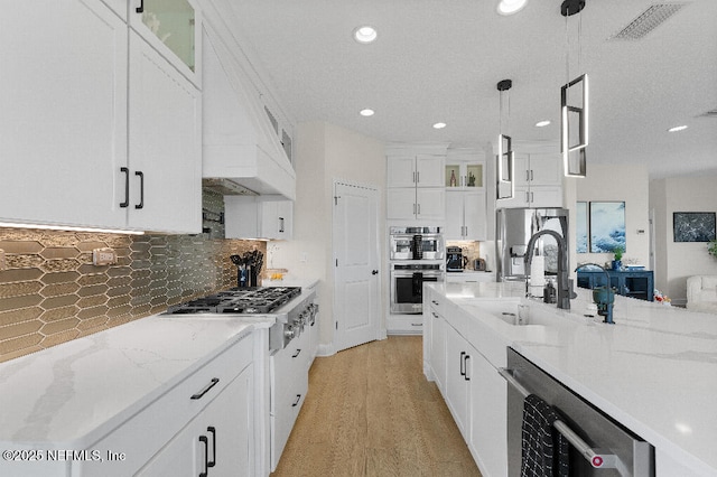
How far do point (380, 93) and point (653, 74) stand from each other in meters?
2.39

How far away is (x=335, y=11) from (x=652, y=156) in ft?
20.7

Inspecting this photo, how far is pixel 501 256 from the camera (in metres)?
5.14

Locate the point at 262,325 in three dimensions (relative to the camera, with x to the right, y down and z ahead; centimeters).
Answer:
(-50, 45, 192)

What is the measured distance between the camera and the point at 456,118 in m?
4.34

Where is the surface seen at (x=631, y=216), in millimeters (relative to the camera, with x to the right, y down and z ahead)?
(5067, -406, 6918)

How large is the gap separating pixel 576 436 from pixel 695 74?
3.80m

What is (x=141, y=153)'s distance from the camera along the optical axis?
1.44 meters

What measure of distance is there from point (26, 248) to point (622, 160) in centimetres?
799

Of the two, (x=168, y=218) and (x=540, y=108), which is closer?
(x=168, y=218)

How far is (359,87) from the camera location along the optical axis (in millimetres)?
3508

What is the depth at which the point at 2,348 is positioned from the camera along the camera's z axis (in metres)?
1.22

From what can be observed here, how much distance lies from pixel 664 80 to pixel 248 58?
363 cm

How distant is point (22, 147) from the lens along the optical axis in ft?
3.14

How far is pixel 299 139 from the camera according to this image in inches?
176

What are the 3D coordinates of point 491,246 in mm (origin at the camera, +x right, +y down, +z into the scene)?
(1955, 124, 5484)

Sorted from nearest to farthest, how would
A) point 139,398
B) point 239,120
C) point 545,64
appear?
1. point 139,398
2. point 239,120
3. point 545,64

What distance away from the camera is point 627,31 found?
2.57 meters

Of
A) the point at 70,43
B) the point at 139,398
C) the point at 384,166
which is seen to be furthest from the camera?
the point at 384,166

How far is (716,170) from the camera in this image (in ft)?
23.8

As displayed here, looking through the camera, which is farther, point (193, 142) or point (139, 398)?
point (193, 142)

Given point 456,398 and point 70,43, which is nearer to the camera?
point 70,43

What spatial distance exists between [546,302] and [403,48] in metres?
2.06
